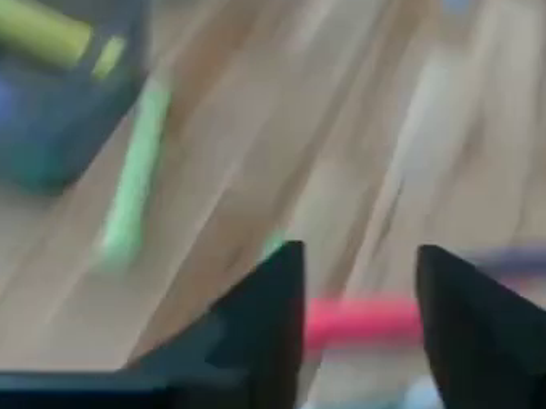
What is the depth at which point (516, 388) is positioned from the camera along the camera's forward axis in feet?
0.212

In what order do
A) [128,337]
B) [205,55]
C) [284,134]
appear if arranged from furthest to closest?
[205,55], [284,134], [128,337]

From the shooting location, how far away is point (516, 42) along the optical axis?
1.384ft

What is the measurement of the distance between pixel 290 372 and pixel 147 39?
1.134ft

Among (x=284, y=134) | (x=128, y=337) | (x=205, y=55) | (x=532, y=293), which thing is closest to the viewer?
(x=128, y=337)

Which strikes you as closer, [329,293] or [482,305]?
[482,305]

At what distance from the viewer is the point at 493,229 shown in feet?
1.048

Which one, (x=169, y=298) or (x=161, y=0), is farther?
(x=161, y=0)

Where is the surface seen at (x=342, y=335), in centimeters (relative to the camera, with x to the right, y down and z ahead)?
(3.6, 6.7, 26.9)

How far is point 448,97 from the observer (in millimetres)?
378

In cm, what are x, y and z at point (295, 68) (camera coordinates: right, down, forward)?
(1.7, -10.0, 38.1)

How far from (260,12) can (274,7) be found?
0.047 feet

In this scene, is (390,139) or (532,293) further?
(390,139)

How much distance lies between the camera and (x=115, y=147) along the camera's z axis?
32.9 cm

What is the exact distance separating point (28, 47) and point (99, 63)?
48 mm

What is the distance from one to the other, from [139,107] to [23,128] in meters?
0.068

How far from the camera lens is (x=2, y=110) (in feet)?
1.030

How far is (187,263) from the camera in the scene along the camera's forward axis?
0.960 ft

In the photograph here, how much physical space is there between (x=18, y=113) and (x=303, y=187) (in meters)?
0.175

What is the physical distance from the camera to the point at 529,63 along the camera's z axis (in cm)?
40.9

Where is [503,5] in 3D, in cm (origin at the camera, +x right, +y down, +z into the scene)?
(21.0, -18.2, 44.9)

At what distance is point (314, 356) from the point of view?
27.0 cm

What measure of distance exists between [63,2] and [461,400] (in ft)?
1.329
